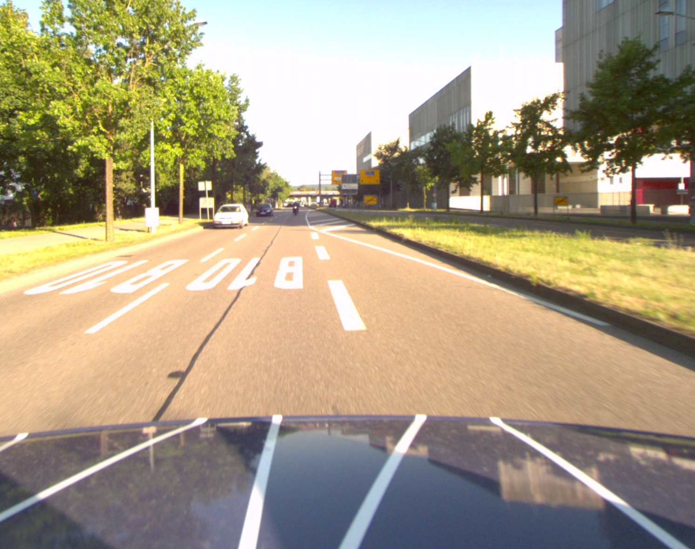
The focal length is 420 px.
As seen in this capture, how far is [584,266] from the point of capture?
9.30 meters

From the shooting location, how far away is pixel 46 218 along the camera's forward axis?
29.1m

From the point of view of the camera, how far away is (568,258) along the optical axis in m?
10.6

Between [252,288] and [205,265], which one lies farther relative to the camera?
[205,265]

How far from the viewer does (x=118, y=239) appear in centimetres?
1644

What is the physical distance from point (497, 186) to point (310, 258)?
7038cm

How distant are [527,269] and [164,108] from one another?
706 inches

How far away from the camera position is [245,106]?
31737 millimetres

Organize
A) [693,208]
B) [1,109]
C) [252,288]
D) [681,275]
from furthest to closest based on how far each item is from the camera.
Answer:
[693,208] > [1,109] > [681,275] > [252,288]

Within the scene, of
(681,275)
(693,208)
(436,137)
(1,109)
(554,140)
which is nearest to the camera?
(681,275)

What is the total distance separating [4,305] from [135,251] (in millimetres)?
6888

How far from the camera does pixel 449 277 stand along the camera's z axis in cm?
922

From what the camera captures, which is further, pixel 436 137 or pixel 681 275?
pixel 436 137

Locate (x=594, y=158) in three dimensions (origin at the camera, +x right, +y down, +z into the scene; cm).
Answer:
(1480, -732, 2828)

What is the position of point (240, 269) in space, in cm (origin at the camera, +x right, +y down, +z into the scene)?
(-270, -11, 1025)

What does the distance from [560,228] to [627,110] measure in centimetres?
682

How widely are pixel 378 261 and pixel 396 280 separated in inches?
105

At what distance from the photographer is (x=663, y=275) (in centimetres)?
870

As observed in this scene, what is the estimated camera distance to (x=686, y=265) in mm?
9418

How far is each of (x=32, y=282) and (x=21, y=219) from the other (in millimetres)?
25336

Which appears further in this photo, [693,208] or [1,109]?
[693,208]

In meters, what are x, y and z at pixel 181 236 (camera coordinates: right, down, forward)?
(-7.87, -1.71, 18.74)

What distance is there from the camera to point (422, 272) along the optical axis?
982 centimetres
